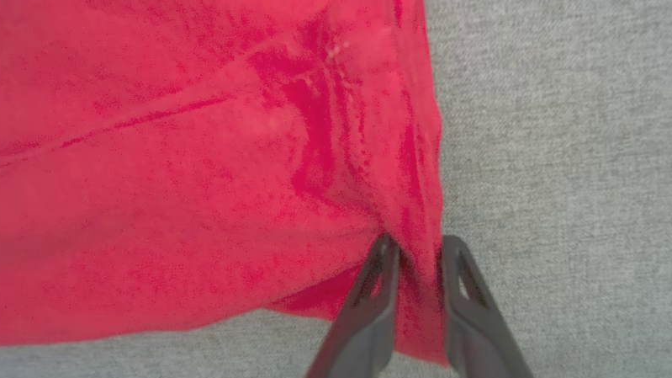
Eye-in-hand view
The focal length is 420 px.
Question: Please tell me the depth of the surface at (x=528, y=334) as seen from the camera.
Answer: 5 in.

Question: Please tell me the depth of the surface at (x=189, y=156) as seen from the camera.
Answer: 5 in.

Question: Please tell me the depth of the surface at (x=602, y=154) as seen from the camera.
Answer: 4 in.

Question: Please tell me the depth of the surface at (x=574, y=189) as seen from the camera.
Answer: 4 in.

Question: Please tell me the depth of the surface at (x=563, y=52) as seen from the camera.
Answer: 4 in.

